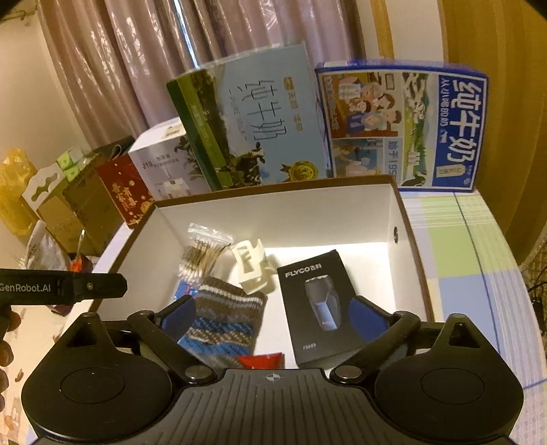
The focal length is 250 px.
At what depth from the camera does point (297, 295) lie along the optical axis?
0.904 ft

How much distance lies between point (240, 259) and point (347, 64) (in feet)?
1.081

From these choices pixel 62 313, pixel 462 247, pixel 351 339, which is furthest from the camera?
pixel 62 313

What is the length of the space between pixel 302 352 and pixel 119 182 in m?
0.469

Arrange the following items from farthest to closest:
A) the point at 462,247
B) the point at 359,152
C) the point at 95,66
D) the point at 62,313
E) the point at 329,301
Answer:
the point at 95,66
the point at 62,313
the point at 359,152
the point at 462,247
the point at 329,301

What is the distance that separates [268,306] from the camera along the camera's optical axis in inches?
12.74

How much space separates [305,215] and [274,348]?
0.173m

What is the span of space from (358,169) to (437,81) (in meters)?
0.207

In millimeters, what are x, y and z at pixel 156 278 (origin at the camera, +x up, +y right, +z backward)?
(-64, -176, -354)

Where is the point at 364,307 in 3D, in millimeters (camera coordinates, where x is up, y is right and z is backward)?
(-32, 41, -108)

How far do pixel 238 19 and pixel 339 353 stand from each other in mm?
1314

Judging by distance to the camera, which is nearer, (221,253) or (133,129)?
(221,253)

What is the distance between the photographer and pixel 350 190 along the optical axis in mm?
293

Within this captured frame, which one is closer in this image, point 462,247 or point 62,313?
point 462,247

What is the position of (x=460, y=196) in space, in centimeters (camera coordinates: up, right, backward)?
(7.2, 34.0, -37.0)

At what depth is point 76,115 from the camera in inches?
47.47

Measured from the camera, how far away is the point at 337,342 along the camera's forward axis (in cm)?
22.6

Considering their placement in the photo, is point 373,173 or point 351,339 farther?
point 373,173

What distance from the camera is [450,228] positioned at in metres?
0.332

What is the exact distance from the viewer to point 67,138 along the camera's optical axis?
127.6 centimetres

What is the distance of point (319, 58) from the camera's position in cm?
99.2

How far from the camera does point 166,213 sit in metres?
0.371

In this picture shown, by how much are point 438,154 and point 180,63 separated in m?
1.261
